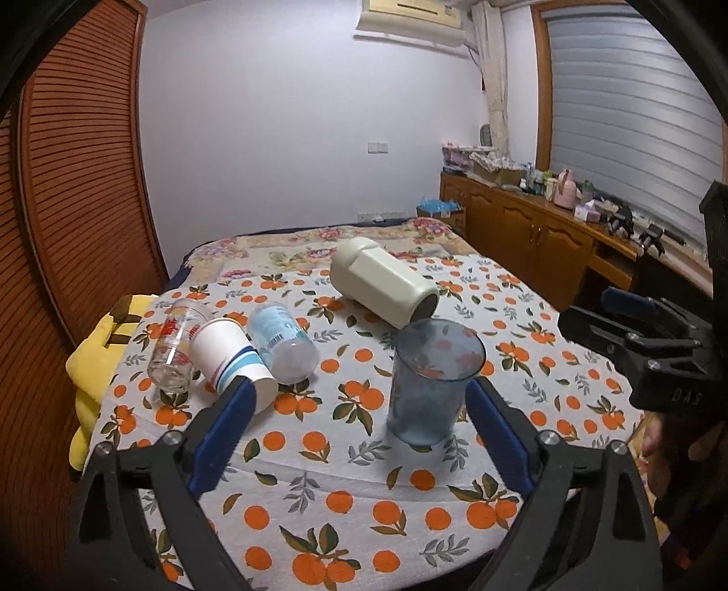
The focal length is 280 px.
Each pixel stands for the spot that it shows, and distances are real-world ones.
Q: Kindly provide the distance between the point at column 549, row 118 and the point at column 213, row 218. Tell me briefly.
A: Around 2.72 meters.
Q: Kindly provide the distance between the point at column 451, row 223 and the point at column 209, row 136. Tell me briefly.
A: Around 1.97 meters.
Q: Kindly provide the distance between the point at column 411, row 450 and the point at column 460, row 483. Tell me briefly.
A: Around 0.05 meters.
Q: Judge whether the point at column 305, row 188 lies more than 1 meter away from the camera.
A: yes
